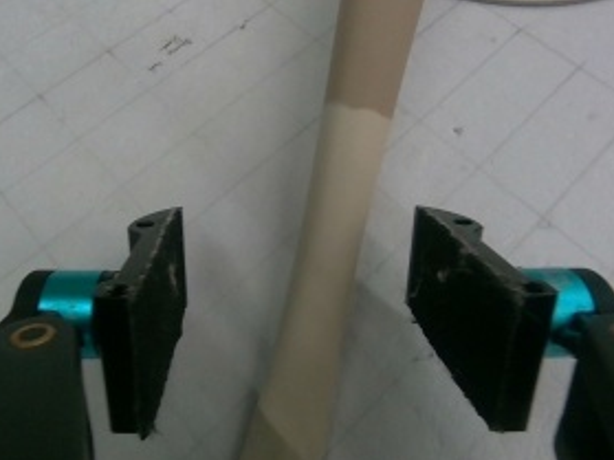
the beige stick at x=333, y=260 depth from viewpoint = 10.6 centimetres
point x=210, y=139 observed depth = 12.4 centimetres
more distant: point x=432, y=421 or point x=159, y=128 = point x=159, y=128
point x=236, y=214 depth (from camera) = 11.6 centimetres
